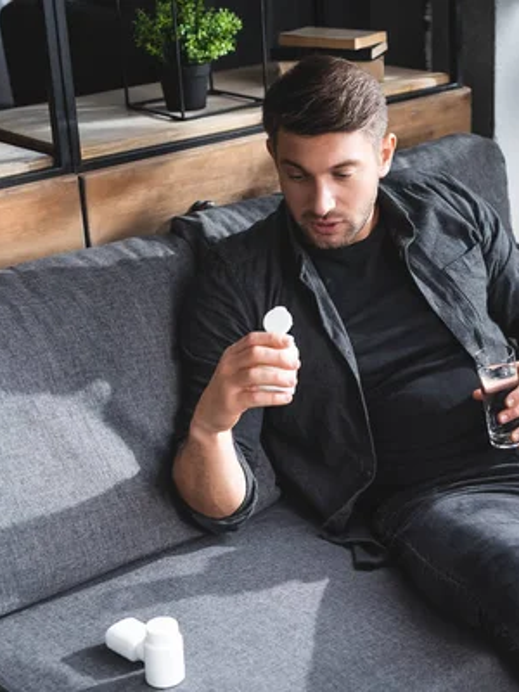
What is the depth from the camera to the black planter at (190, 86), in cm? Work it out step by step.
Edge pixels: (187, 63), (186, 111)
True size across the view: about 8.7 cm
Size in pixels = sqrt((187 - 186)^2 + (111 - 63)^2) = 48 px
Focal length: about 1320 px
Depth = focal length * true size / size in pixels = 1320 * 8.7 / 48 = 239.2 cm
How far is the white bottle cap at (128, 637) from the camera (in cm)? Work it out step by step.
Edge pixels: (131, 617), (131, 662)
True size across the view: about 5.6 cm
Size in pixels = 662 - 617 = 45 px
Depth = focal length * true size / size in pixels = 1320 * 5.6 / 45 = 164.3 cm
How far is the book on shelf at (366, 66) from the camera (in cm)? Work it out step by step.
Edge pixels: (275, 69), (384, 68)
True size across the view: about 21.2 cm
Size in pixels = sqrt((384 - 275)^2 + (69 - 68)^2) = 109 px
Depth = focal length * true size / size in pixels = 1320 * 21.2 / 109 = 256.7 cm
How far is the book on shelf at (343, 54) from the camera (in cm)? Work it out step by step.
Edge pixels: (272, 55), (386, 52)
True size across the view: about 21.9 cm
Size in pixels = sqrt((386 - 272)^2 + (55 - 52)^2) = 114 px
Depth = focal length * true size / size in pixels = 1320 * 21.9 / 114 = 253.6 cm
